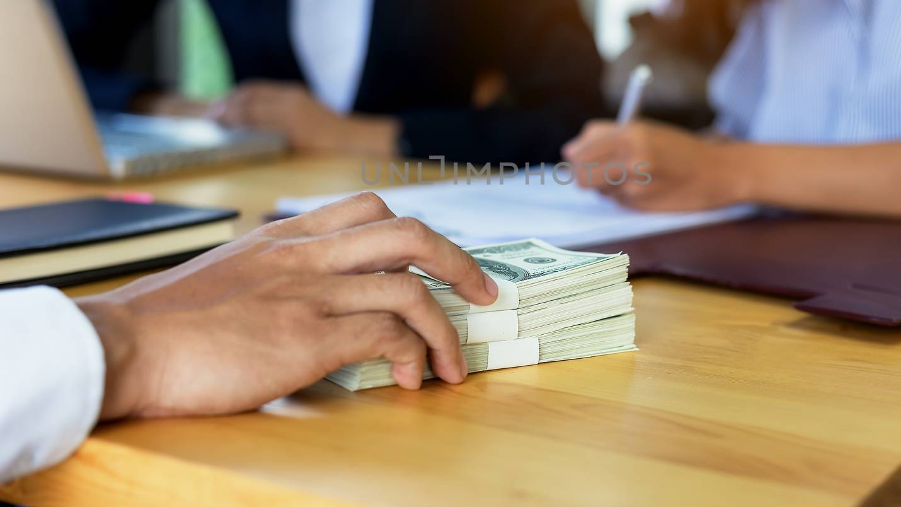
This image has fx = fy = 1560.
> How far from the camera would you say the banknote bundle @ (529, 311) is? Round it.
I'd estimate 71 centimetres.
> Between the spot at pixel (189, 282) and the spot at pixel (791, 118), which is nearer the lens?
Going with the spot at pixel (189, 282).
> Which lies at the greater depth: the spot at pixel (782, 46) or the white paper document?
The spot at pixel (782, 46) is further.
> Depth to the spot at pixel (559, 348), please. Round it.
72 centimetres or so.
